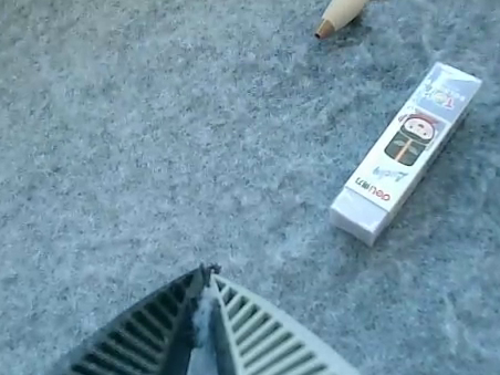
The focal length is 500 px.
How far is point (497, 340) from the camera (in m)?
0.138
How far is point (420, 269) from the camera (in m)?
0.150
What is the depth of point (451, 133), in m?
0.158
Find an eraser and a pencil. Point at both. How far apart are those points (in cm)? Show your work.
Eraser: pixel (399, 158), depth ≈ 14.8 cm
Pencil: pixel (347, 4), depth ≈ 18.6 cm
Difference across the image ≈ 6.0 cm
Depth difference = 18.6 - 14.8 = 3.8 cm
Straight-line distance = √(difference across the image² + depth difference²) = √(6.0² + 3.8²) = 7.1 cm
